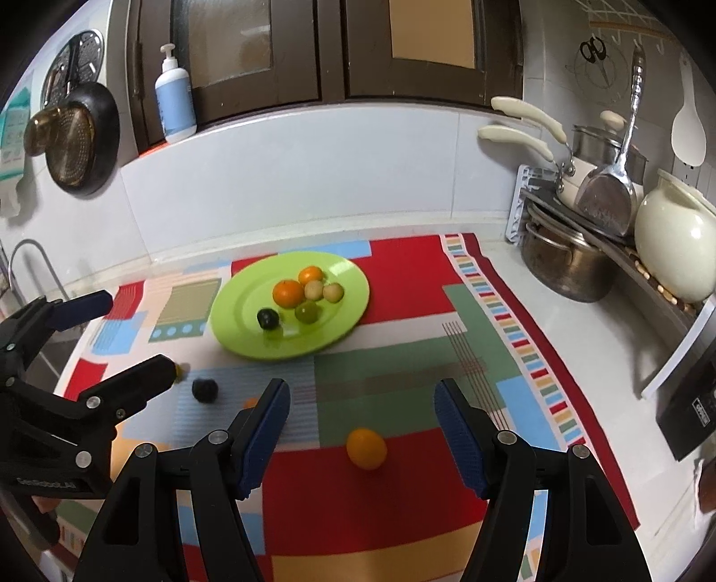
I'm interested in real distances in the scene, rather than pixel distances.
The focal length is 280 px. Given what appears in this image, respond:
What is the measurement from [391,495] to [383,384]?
11.4 cm

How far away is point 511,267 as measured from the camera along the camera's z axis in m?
0.426

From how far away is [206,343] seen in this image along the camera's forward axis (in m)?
0.318

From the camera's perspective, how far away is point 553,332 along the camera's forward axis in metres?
0.308

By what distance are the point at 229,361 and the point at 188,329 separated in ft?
0.345

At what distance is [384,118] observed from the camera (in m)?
0.340

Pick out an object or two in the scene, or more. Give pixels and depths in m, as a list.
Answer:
- patchwork mat (402, 358): 0.295 m

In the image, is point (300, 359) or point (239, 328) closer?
point (300, 359)

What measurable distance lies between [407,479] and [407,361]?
129mm

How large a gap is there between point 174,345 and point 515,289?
50.8 centimetres

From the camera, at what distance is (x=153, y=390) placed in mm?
91

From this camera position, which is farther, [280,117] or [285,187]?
[285,187]

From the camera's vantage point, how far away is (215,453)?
0.063 m

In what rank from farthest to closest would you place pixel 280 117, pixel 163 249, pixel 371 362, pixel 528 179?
pixel 163 249 → pixel 528 179 → pixel 280 117 → pixel 371 362

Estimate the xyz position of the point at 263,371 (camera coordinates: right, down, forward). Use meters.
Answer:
(-0.109, 0.071, 0.286)

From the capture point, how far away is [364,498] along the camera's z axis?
0.185 meters

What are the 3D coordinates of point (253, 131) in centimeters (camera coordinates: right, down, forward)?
(-15.9, -25.9, 32.2)

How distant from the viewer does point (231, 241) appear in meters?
0.431
